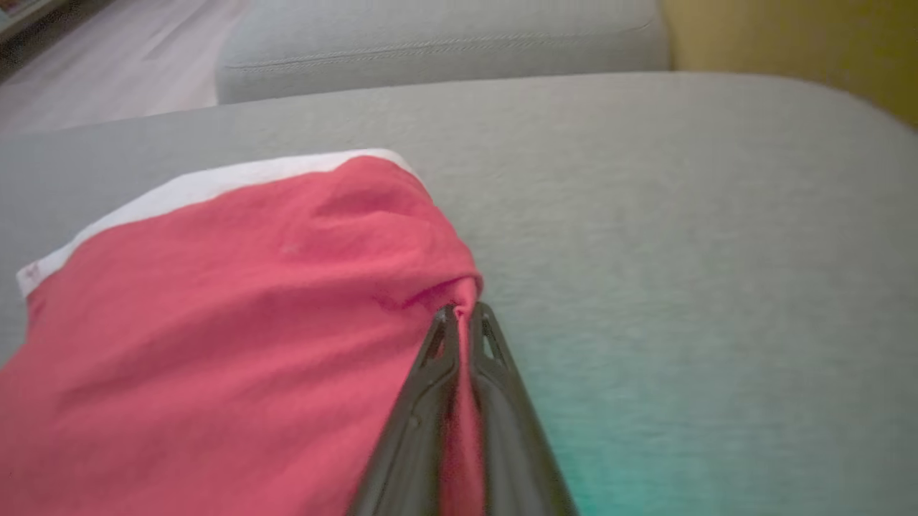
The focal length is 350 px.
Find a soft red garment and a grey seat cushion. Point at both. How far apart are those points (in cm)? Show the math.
Soft red garment: at (202, 377), depth ≈ 12.5 cm
Grey seat cushion: at (307, 47), depth ≈ 39.9 cm
Gap in the image plane ≈ 31.9 cm
Depth gap = 39.9 - 12.5 = 27.4 cm
Straight-line distance = √(gap in the image plane² + depth gap²) = √(31.9² + 27.4²) = 42.1 cm
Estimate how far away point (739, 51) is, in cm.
33.1
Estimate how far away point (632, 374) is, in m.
0.129
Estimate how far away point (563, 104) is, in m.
0.240
